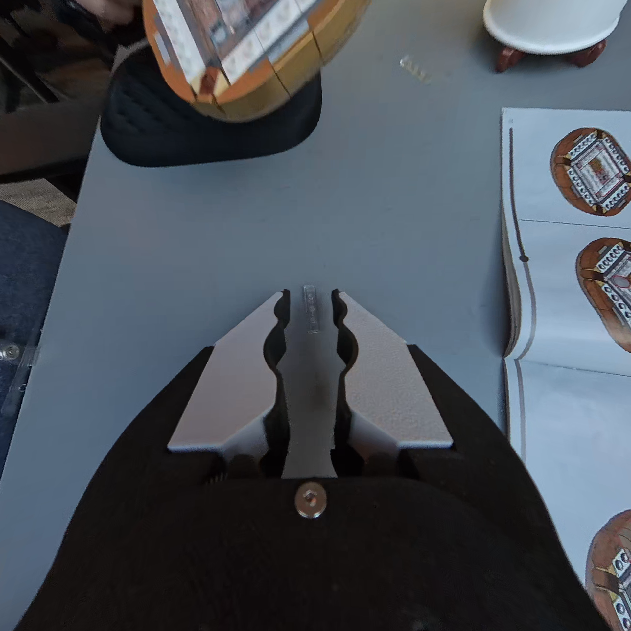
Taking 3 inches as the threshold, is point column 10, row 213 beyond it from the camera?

Yes

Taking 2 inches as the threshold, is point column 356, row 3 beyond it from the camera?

Yes

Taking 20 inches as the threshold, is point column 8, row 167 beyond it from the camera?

No

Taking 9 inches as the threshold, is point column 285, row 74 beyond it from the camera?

No

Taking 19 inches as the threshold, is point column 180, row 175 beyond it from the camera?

No

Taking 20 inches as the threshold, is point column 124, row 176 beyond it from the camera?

No

